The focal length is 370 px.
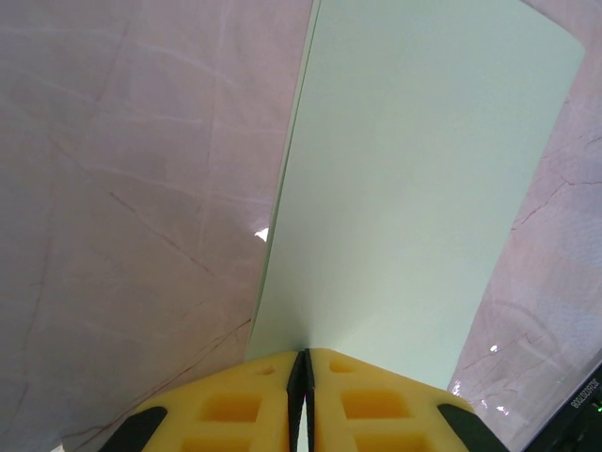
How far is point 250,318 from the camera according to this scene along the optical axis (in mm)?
77

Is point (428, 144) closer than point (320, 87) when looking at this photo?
No

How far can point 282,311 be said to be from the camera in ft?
0.27

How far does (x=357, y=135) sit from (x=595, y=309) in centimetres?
28.1

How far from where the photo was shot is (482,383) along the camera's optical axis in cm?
17.9

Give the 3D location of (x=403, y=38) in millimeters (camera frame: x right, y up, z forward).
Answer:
(21, 37, 71)

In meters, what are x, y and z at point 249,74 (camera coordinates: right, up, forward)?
(-0.007, 0.024, 0.058)

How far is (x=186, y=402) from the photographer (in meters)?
0.06

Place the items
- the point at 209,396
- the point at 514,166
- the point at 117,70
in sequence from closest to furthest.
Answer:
1. the point at 117,70
2. the point at 209,396
3. the point at 514,166

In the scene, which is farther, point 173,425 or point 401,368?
point 401,368

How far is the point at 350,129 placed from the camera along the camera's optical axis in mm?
73

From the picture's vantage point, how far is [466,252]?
119mm

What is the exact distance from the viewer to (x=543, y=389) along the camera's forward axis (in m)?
0.26

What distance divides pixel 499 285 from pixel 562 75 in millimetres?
77

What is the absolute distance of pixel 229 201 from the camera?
0.211 ft

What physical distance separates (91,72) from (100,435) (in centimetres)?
6.3

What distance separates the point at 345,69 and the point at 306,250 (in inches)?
1.42

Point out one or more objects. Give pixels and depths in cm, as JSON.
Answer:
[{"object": "sheet", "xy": [414, 188], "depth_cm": 9.1}]
